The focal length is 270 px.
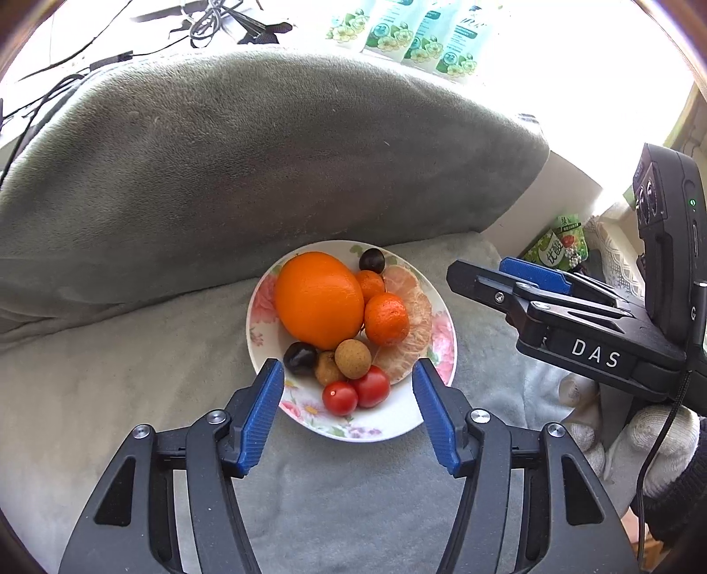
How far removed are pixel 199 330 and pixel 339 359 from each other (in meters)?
0.124

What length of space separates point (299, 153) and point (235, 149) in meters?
0.046

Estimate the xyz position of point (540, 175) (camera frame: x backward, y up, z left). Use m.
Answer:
(-0.337, 0.195, -0.320)

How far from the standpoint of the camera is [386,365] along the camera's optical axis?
21.8 centimetres

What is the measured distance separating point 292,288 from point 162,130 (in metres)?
0.134

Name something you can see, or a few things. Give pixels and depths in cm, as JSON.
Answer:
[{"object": "floral plate", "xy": [435, 348], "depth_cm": 23.5}, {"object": "large grey cushion", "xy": [248, 168], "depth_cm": 14.6}]

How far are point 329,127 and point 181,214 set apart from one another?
10.9 cm

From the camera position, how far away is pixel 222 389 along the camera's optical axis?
0.188 metres

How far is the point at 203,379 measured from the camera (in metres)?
0.186

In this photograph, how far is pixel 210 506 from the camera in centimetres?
4.0

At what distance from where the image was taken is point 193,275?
0.204m

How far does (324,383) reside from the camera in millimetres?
195

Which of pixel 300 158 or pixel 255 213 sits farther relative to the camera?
pixel 255 213

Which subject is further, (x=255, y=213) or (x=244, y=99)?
(x=255, y=213)

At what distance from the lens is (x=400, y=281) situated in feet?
0.810

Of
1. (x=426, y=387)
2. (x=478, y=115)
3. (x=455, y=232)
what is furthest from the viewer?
(x=455, y=232)

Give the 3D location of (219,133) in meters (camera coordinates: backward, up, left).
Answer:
(-0.115, 0.086, 0.069)

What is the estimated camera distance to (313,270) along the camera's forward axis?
0.626 ft
